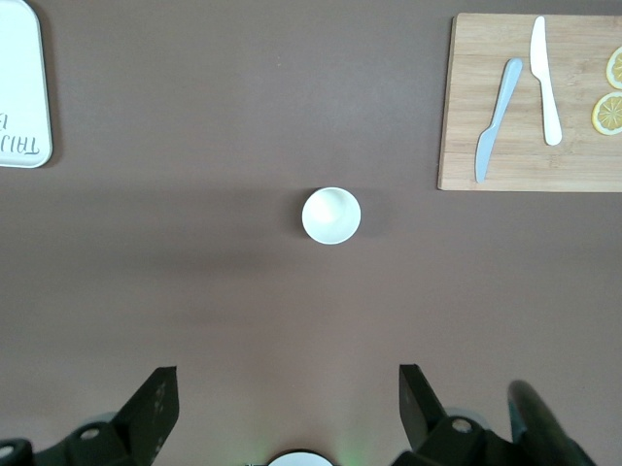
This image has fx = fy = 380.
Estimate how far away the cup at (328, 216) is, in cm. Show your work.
Physical span ≈ 8.3 cm
Edges: (302, 216), (361, 216)
Span in the image = 361 − 302 = 59 px
Distance from the camera = focal length × physical span ÷ span in the image = 380 × 8.3 ÷ 59 = 53.5 cm
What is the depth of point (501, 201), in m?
0.579
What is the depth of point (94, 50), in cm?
50.8
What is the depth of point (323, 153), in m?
0.554
